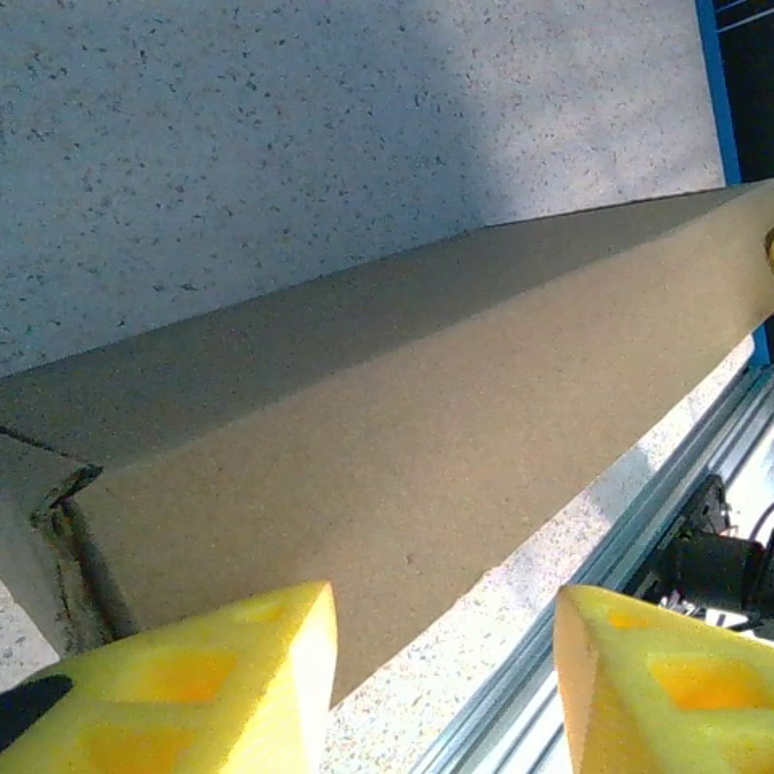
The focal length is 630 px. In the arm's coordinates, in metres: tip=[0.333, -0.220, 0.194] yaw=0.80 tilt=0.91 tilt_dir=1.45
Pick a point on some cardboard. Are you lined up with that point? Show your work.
Cardboard: at (373, 426)
Spot straight below the gripper: (355, 586)
Offset right in the image: about 0.004 m
Offset up in the image: about 0.028 m
Image right, in the arm's axes = (cos(yaw), sin(yaw)) = (cos(0.80), sin(0.80)) = (0.697, 0.717)
Image up, in the arm's axes = (-sin(yaw), cos(yaw)) = (-0.717, 0.697)
Move = offset right * image right + offset up * image up = 0.004 * (0.697, 0.717) + 0.028 * (-0.717, 0.697) = (-0.017, 0.022) m
New position = tip + move = (0.333, -0.220) + (-0.017, 0.022) = (0.316, -0.198) m
Distance to move = sqrt((-0.017)^2 + 0.022^2) = 0.028 m
Lined up (within 0.02 m)? 0.028 >= 0.02, so no
